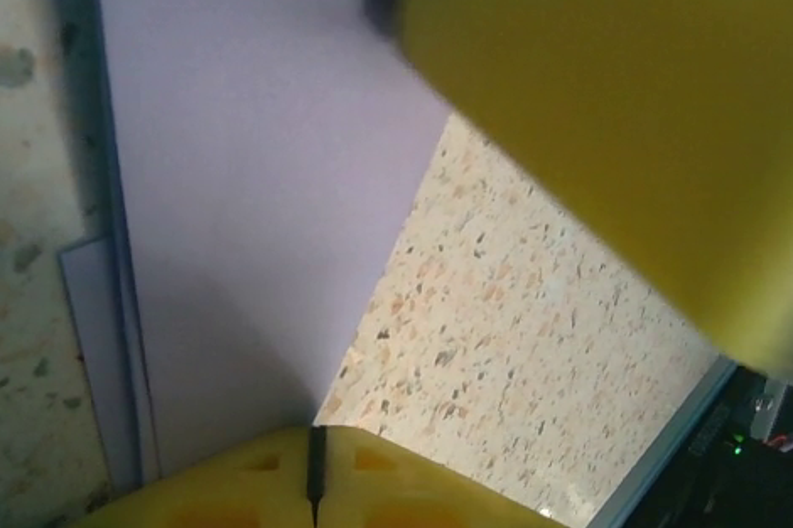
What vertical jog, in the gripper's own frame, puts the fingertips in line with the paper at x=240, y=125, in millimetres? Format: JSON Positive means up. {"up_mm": 53}
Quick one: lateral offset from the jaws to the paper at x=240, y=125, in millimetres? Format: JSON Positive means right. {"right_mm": -7}
